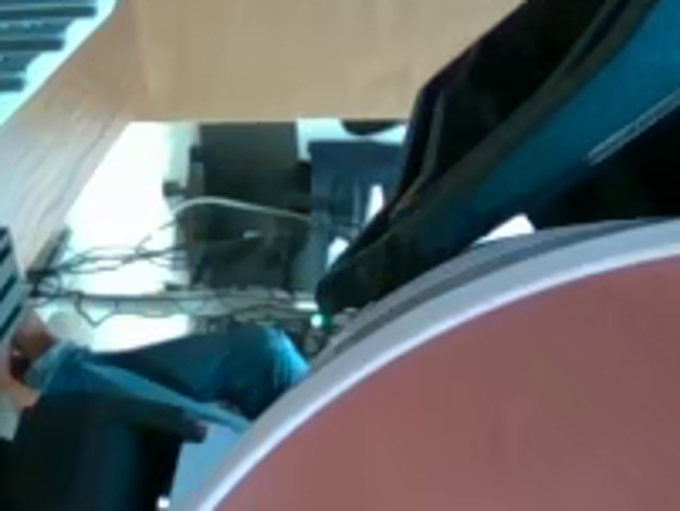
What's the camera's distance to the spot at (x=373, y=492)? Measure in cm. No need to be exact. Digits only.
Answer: 11
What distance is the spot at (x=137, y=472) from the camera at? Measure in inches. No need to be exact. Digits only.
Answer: 17
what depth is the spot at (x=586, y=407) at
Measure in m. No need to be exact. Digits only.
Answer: 0.11
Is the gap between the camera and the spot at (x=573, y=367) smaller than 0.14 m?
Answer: Yes
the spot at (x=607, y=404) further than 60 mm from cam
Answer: Yes
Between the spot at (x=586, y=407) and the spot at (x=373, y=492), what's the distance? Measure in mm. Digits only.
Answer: 21
